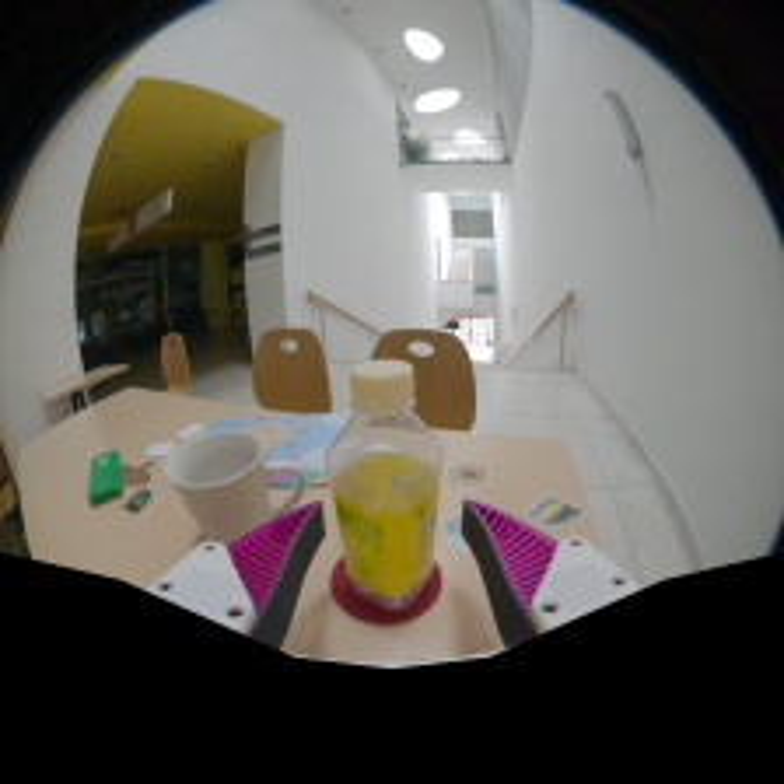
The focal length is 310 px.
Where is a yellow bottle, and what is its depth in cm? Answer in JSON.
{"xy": [386, 467], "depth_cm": 14.0}
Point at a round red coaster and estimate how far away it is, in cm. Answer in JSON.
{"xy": [362, 607], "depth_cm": 18.4}
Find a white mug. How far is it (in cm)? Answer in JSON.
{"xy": [222, 495], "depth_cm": 18.7}
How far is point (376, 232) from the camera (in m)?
4.966
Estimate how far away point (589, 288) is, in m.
2.372
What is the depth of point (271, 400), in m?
1.105
